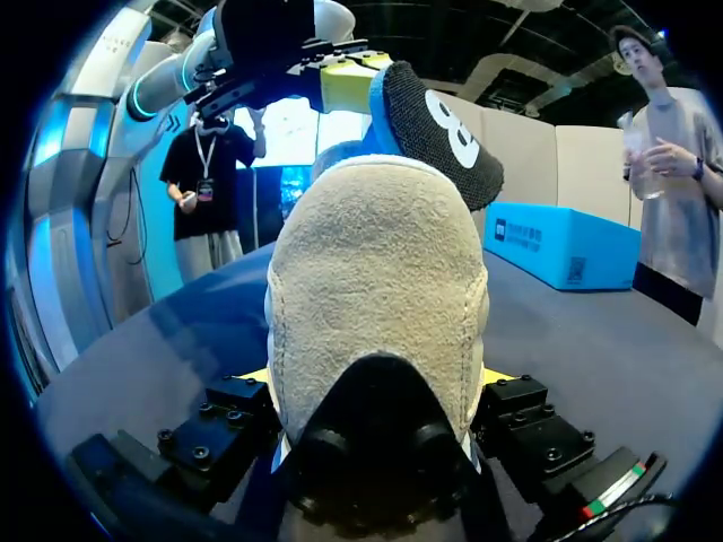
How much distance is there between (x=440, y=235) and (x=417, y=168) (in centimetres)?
2.4

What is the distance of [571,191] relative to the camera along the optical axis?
5.040ft

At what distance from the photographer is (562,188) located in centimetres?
163.3

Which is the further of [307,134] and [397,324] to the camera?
[307,134]

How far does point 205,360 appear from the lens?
15.2 cm

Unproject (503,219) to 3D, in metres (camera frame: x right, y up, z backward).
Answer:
(0.316, 0.146, -0.526)

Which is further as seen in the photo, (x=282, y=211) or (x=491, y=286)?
(x=282, y=211)

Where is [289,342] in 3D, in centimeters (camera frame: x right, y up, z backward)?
(-2.8, -2.0, -6.9)

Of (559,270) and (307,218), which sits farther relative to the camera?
(559,270)

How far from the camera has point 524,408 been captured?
6.6cm

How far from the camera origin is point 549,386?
0.13 meters

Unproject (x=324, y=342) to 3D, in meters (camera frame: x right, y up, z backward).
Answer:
(-0.015, -0.019, -0.067)

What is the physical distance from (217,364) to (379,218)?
0.578 ft

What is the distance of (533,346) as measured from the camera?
0.18 meters

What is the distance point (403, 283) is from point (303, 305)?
31 millimetres

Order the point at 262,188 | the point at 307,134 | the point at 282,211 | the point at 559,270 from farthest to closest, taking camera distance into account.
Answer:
the point at 282,211
the point at 262,188
the point at 307,134
the point at 559,270

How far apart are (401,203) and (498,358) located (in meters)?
0.17

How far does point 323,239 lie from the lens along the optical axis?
2.80 inches

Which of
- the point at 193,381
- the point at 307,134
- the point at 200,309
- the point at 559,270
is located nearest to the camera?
the point at 193,381

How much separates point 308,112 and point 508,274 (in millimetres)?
1824

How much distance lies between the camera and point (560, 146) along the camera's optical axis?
1506 mm

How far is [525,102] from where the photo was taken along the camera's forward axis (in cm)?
327.2

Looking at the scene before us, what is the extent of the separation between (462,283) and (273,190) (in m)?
2.12
